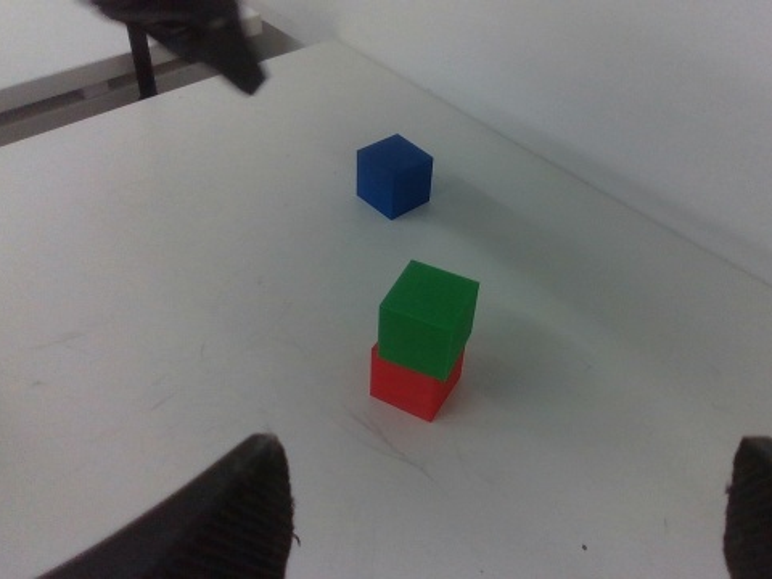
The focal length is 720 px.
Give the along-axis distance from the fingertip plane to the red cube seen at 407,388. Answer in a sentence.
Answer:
Measured along the approach axis, the fingertips are short of the red cube seen at 407,388 by 35.2 centimetres.
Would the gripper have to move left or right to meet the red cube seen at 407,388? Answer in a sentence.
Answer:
To grasp the red cube seen at 407,388, the jaws have to slide left.
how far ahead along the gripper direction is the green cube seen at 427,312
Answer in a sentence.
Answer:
Ignoring sideways offset, the green cube seen at 427,312 is ahead of the fingertips along the approach axis by 32.8 centimetres.
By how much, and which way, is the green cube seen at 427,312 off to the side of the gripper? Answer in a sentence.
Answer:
The lateral offset of the green cube seen at 427,312 from the gripper fingertips is 3.6 centimetres to the left.
